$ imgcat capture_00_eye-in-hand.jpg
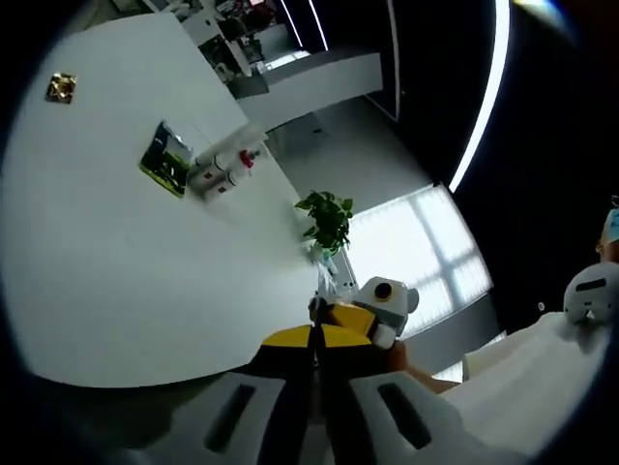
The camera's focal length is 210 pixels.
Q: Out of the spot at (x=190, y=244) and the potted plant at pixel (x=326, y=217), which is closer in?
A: spot at (x=190, y=244)
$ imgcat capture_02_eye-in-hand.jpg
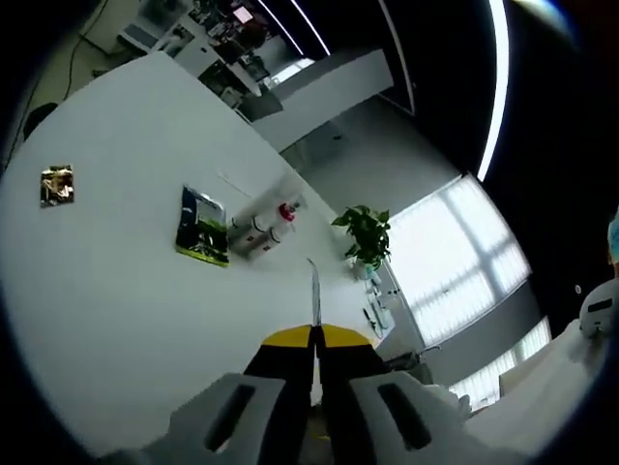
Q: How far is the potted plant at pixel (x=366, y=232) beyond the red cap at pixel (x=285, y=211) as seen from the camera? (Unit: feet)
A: 2
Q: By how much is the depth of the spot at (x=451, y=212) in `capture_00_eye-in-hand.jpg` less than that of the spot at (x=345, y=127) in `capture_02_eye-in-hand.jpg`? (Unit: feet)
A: 3
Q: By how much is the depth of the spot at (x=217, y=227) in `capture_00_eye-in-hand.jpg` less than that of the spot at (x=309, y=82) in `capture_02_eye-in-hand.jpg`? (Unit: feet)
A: 6
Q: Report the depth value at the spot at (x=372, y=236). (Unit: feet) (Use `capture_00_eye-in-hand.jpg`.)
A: 9
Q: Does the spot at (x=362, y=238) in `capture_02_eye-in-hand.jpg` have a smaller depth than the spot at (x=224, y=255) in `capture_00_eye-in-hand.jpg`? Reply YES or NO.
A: NO
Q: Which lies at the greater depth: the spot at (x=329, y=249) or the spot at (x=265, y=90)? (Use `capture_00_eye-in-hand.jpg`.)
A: spot at (x=265, y=90)
